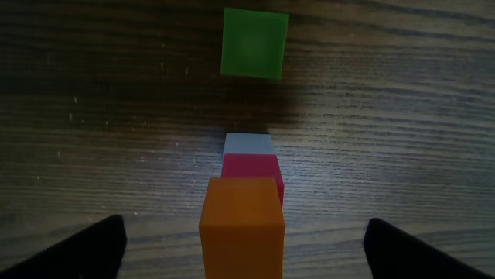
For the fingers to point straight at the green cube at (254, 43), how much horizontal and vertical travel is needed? 0.2cm to the right / 6.5cm up
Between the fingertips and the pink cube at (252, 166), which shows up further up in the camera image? the pink cube at (252, 166)
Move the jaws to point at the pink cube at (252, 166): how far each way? 0.3cm to the right / 1.4cm up
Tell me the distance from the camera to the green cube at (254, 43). ~10.2cm
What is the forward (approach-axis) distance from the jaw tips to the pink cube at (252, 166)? ~2.6cm
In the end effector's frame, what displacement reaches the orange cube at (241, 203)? 0.0cm to the left / 1.9cm up / 0.5cm back
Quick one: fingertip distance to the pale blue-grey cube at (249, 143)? ~5.1cm
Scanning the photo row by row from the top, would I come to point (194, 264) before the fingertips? no
